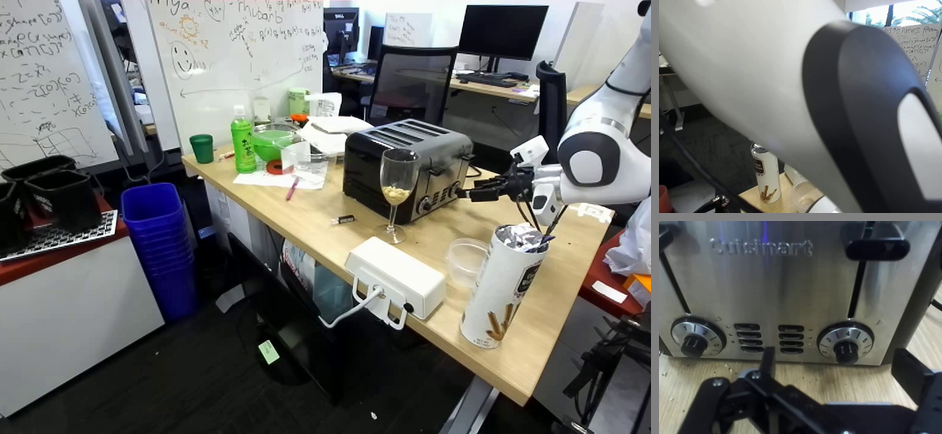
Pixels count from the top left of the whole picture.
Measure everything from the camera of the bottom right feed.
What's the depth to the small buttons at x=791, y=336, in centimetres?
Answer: 19.9 centimetres
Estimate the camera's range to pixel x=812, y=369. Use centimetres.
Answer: 23.6 centimetres
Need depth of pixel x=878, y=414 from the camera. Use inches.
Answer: 3.6 inches
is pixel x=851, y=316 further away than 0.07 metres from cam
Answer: Yes
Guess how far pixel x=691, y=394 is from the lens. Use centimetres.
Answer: 21.5 centimetres
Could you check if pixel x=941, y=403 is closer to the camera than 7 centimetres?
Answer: No
